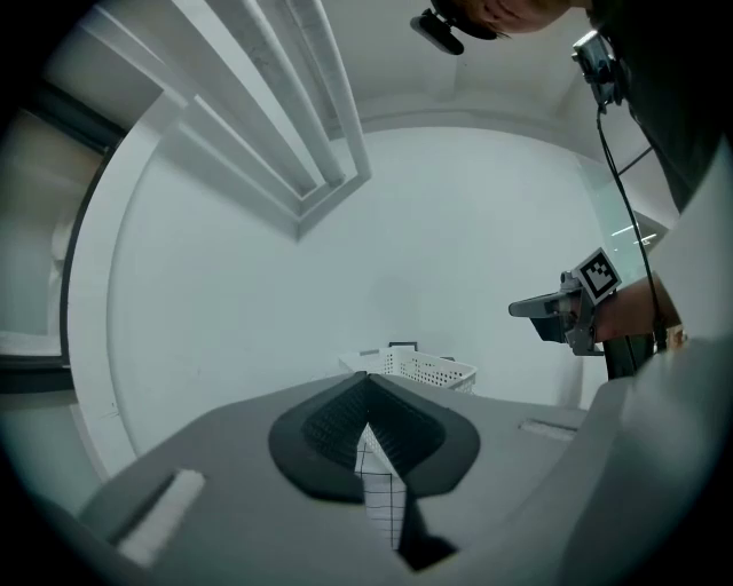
Figure out whether the basket or the spot at column 400, row 353 is nearer the camera.
Answer:
basket
Can you tell how far the spot at column 482, row 207 is from the camera in millimetres?
Answer:
918
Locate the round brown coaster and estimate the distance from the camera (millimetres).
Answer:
round brown coaster not found
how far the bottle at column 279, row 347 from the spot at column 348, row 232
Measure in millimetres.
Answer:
no bottle visible
